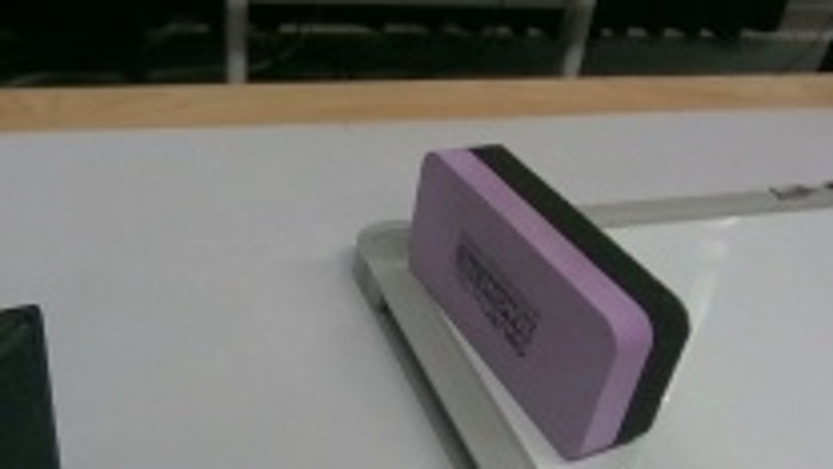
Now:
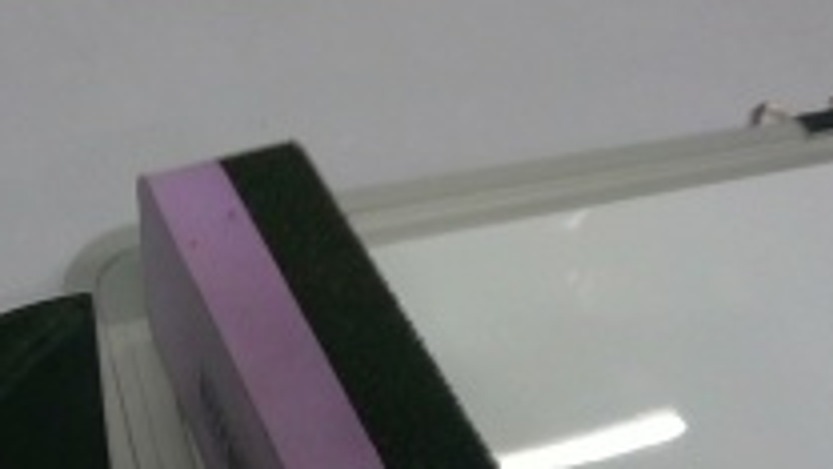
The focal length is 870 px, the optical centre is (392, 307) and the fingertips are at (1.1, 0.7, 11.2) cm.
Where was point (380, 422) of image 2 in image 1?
[569, 233]
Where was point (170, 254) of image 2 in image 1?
[444, 178]
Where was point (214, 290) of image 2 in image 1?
[476, 184]
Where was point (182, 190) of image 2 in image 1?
[452, 156]
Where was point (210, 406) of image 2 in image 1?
[464, 254]
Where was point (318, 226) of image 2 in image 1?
[522, 174]
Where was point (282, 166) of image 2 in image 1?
[497, 151]
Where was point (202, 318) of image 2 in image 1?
[468, 197]
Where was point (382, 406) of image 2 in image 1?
[569, 228]
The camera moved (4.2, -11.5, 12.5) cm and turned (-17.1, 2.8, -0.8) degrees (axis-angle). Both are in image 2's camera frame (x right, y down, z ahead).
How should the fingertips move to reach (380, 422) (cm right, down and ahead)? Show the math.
In image 1: (569, 233)
Lens distortion: small
Without the rotation = (569, 233) rotated by (17.1, -2.8, 0.8) degrees = (539, -39)
Shift in y = -39 − 422 = -461 px
Pixels from centre = -39 − 307 = -346 px
Depth = (focal length × move down − pixels from centre × move ahead) / shift = (870 × (-11.5) − (-346) × 12.5) / (-461) = (-10005 − (-4325)) / (-461) = -5680 / (-461) = 12.3 cm
Right of the camera = (x − centre x) × depth / focal length = (380 − 392) × 12.3 / 870 = -0.2 cm
Down from the camera = (y − centre y) × depth / focal length = (422 − 307) × 12.3 / 870 = 1.6 cm
Offset = (right, down, depth) − fingertips = (-0.2, 1.6, 12.3) − (1.1, 0.7, 11.2) = (-1.3, 0.9, 1.1) cm
If I closed now, would that point be between the fingertips? maybe
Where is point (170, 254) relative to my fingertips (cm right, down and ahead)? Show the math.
In image 1: (444, 178)
Lens distortion: small
Without the rotation = (444, 178) rotated by (17.1, -2.8, 0.8) degrees = (408, -108)
Shift in y = -108 − 254 = -362 px
Pixels from centre = -108 − 307 = -415 px
Depth = (focal length × move down − pixels from centre × move ahead) / shift = (870 × (-11.5) − (-415) × 12.5) / (-362) = (-10005 − (-5187.5)) / (-362) = -4817.5 / (-362) = 13.3 cm
Right of the camera = (x − centre x) × depth / focal length = (170 − 392) × 13.3 / 870 = -3.4 cm
Down from the camera = (y − centre y) × depth / focal length = (254 − 307) × 13.3 / 870 = -0.8 cm
Offset = (right, down, depth) − fingertips = (-3.4, -0.8, 13.3) − (1.1, 0.7, 11.2) = (-4.5, -1.5, 2.1) cm
If I closed now, would that point be between the fingertips? no
